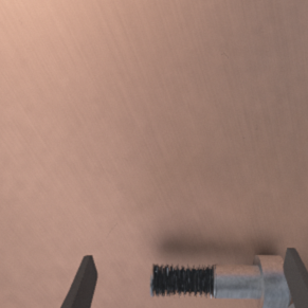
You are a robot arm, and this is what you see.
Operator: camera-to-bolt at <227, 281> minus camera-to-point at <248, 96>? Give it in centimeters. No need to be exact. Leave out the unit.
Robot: 2
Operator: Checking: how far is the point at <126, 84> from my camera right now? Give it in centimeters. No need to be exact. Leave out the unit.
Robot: 11
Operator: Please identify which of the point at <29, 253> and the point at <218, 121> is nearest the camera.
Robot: point at <218, 121>
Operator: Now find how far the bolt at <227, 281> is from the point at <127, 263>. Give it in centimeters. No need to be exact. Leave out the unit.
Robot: 5
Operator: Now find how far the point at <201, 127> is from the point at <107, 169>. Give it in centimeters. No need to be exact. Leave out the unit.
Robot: 4
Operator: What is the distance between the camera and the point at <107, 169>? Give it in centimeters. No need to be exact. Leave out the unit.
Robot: 13
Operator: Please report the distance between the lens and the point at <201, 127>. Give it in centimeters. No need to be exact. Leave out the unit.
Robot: 11
